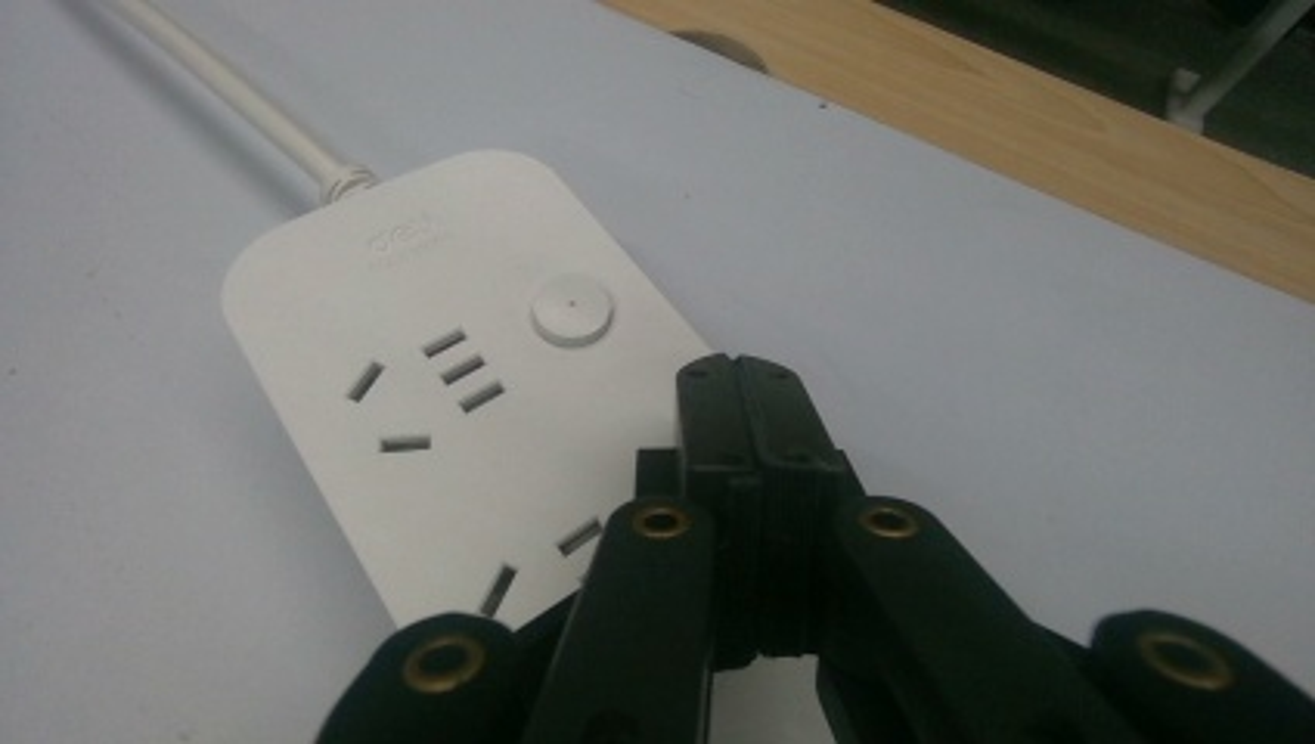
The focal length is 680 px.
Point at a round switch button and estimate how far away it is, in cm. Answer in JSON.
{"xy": [572, 311], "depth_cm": 12.1}
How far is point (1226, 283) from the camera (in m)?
0.195
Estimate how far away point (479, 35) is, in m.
0.203
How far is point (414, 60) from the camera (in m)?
0.194
